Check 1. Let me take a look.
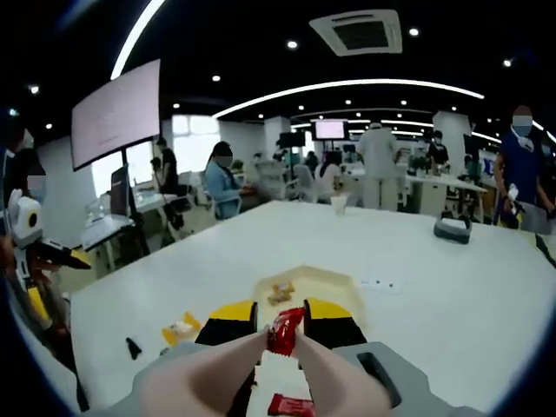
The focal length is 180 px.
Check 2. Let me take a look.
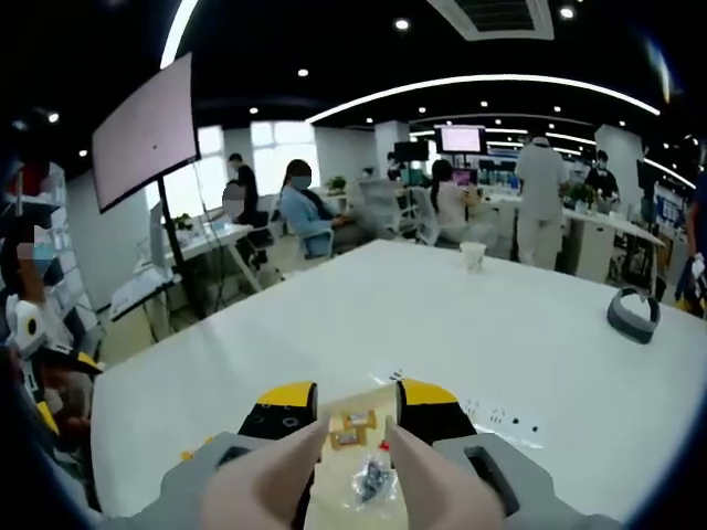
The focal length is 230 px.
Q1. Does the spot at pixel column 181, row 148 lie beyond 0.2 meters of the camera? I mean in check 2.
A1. yep

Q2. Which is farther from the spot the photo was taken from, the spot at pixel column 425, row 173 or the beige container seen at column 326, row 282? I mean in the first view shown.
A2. the spot at pixel column 425, row 173

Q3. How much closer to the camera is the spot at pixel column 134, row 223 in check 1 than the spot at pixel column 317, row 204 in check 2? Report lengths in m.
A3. 1.34 meters

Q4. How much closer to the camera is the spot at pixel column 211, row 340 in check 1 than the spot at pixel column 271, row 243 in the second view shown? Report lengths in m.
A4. 2.25 meters

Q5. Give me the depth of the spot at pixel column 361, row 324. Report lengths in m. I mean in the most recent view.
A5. 0.47 meters

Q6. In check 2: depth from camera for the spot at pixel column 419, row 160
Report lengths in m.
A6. 3.26 meters

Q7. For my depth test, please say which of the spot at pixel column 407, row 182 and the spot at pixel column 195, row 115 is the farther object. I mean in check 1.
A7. the spot at pixel column 195, row 115

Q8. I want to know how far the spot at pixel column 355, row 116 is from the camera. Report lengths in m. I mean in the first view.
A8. 5.11 meters

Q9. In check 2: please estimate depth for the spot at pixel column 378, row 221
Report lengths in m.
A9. 1.91 meters

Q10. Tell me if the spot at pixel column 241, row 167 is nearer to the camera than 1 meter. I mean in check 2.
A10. nope

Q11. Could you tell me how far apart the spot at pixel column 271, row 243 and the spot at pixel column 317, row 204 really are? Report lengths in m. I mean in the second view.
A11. 0.73 meters

